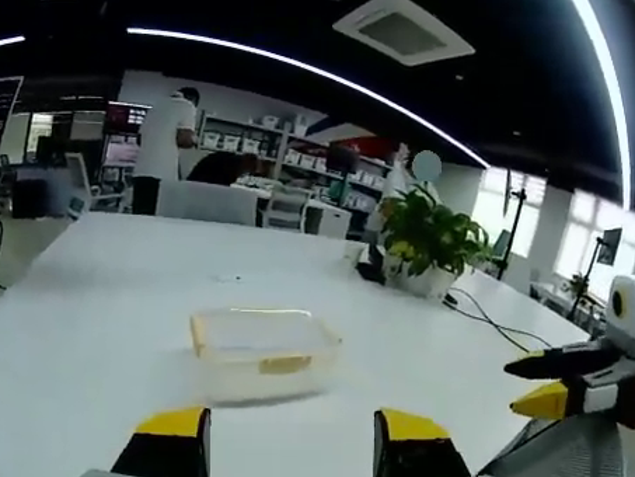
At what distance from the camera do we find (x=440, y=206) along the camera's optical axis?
903 millimetres

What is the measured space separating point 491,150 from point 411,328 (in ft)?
20.536

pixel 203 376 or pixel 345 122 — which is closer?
pixel 203 376

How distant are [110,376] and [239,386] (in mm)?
161

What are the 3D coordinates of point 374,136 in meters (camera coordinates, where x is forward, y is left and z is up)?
(6.740, -1.390, 2.446)

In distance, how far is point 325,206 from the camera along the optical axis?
3.871 m

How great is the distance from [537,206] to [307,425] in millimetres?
6382

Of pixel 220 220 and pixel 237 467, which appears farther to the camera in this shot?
pixel 220 220

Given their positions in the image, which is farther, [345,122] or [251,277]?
[345,122]

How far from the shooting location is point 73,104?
366.3cm

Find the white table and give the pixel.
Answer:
(103,306)

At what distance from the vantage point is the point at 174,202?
114.9 centimetres

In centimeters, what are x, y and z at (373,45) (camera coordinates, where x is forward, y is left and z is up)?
(277.6, -66.3, 217.4)

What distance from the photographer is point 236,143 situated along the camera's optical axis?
5704mm

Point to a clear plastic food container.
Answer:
(262,350)

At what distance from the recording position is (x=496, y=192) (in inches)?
221.15

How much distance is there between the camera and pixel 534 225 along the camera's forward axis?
4749mm

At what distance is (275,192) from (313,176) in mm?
3352

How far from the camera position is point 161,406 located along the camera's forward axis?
248 millimetres

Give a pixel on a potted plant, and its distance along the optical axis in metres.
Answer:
(428, 236), 0.867 metres
